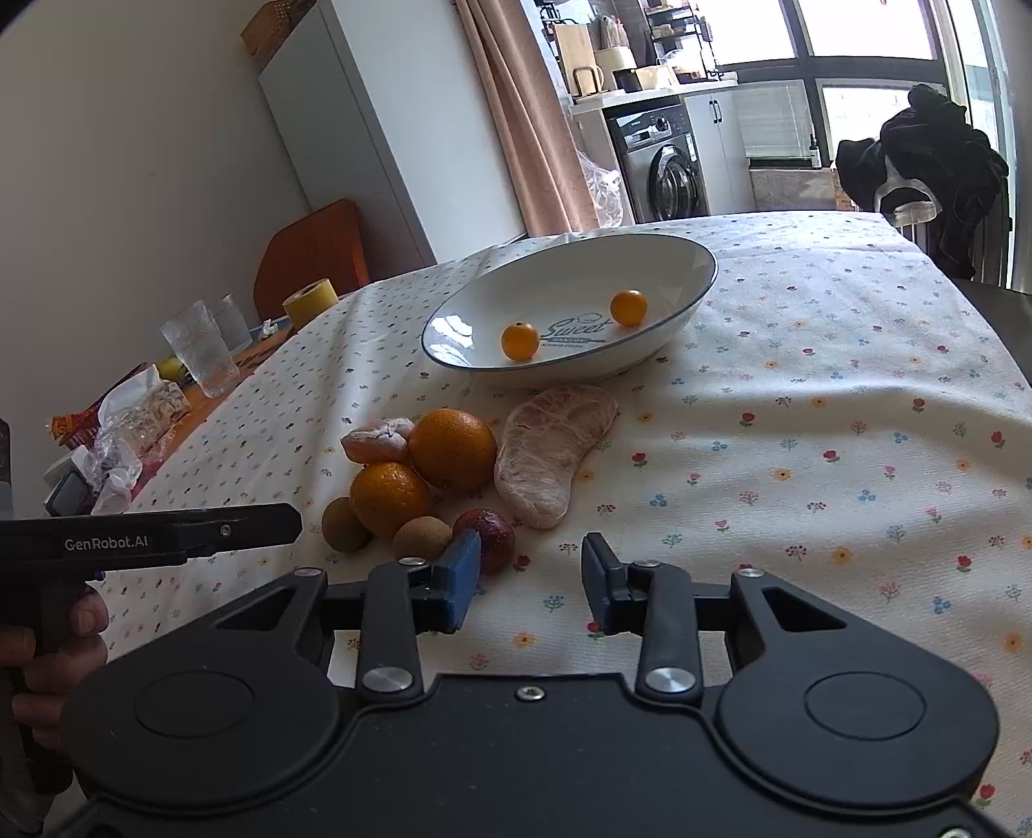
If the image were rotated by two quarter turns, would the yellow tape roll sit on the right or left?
right
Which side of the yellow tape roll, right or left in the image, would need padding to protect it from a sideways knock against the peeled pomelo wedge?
right
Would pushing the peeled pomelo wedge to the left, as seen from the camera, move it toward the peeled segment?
yes
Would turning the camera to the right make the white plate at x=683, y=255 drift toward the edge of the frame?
no
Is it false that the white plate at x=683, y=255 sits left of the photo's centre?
yes
